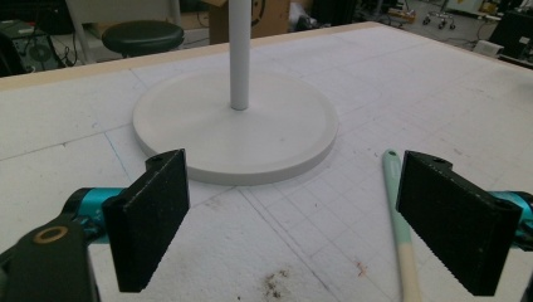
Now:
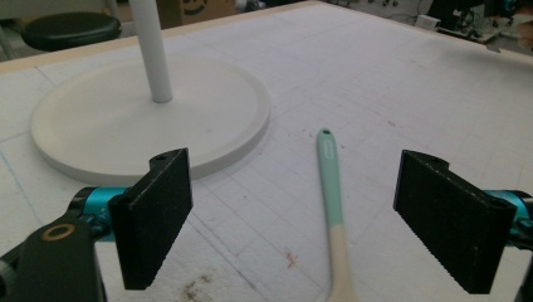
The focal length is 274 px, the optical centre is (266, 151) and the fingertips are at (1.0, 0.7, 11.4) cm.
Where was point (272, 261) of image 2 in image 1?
[343, 267]
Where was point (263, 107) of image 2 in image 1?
[331, 123]
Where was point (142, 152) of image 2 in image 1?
[225, 154]
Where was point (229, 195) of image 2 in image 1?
[301, 202]
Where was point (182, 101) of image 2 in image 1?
[257, 110]
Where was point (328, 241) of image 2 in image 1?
[397, 257]
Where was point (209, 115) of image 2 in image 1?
[281, 125]
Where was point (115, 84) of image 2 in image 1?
[197, 90]
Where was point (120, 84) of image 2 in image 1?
[201, 90]
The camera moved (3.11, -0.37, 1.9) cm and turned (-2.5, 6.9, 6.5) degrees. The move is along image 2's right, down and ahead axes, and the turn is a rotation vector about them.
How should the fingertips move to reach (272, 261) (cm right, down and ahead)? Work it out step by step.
Match in image 1: (343, 267)
Lens distortion: small
Corrected for the turn = (343, 267) rotated by (2.5, -6.9, -6.5) degrees = (319, 243)
Shift in x = 319 - 272 = 47 px
Pixels from centre = 319 - 266 = 53 px
Depth = (focal length * move right - pixels from centre * move ahead) / shift = (274 * 3.11 - 53 * 1.9) / 47 = (852.14 - 100.7) / 47 = 751.44 / 47 = 16.0 cm
Right of the camera = (x - centre x) * depth / focal length = (272 - 266) * 16.0 / 274 = 0.4 cm
Down from the camera = (y - centre y) * depth / focal length = (261 - 151) * 16.0 / 274 = 6.4 cm
Offset = (right, down, depth) - fingertips = (0.4, 6.4, 16.0) - (1.0, 0.7, 11.4) = (-0.6, 5.7, 4.6) cm
Between the fingers? no
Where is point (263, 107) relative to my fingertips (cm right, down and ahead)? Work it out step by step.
Match in image 1: (331, 123)
Lens distortion: small
Corrected for the turn = (331, 123) rotated by (2.5, -6.9, -6.5) degrees = (293, 106)
Shift in x = 293 - 263 = 30 px
Pixels from centre = 293 - 266 = 27 px
Depth = (focal length * move right - pixels from centre * move ahead) / shift = (274 * 3.11 - 27 * 1.9) / 30 = (852.14 - 51.3) / 30 = 800.84 / 30 = 26.7 cm
Right of the camera = (x - centre x) * depth / focal length = (263 - 266) * 26.7 / 274 = -0.3 cm
Down from the camera = (y - centre y) * depth / focal length = (107 - 151) * 26.7 / 274 = -4.3 cm
Offset = (right, down, depth) - fingertips = (-0.3, -4.3, 26.7) - (1.0, 0.7, 11.4) = (-1.3, -5.0, 15.3) cm
Between the fingers? no
